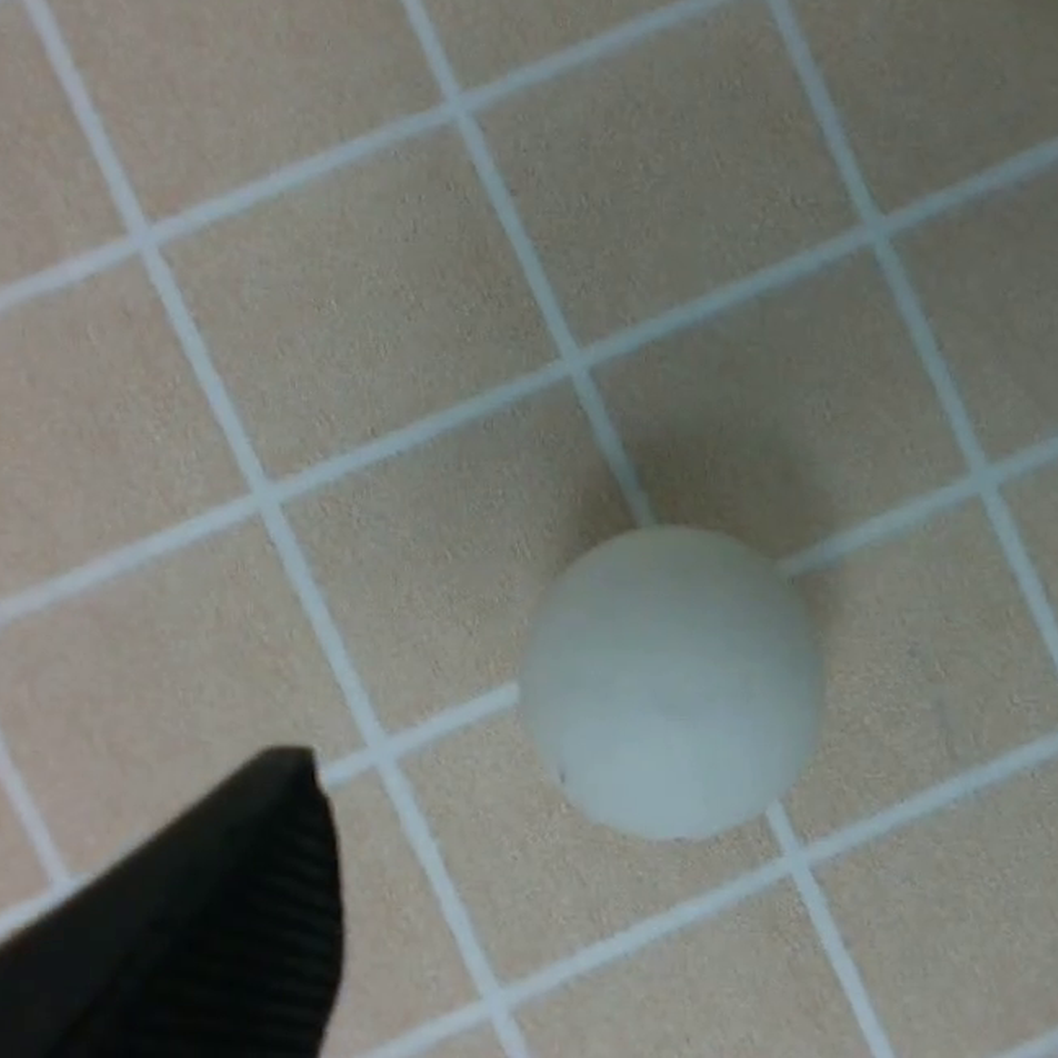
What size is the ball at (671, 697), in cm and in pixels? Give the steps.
Actual span ≈ 3.8 cm
Opposite edges: (671, 528), (671, 838)
Span in pixels = 838 - 528 = 310 px
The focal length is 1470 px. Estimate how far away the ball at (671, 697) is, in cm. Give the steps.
Depth = focal length × actual span / span in pixels = 1470 × 3.8 / 310 = 18.0 cm
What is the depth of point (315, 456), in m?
0.210
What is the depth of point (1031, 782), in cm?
21.6
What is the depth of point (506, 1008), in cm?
21.2
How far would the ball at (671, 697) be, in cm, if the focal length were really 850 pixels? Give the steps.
Depth = focal length × actual span / span in pixels = 850 × 3.8 / 310 = 10.4 cm
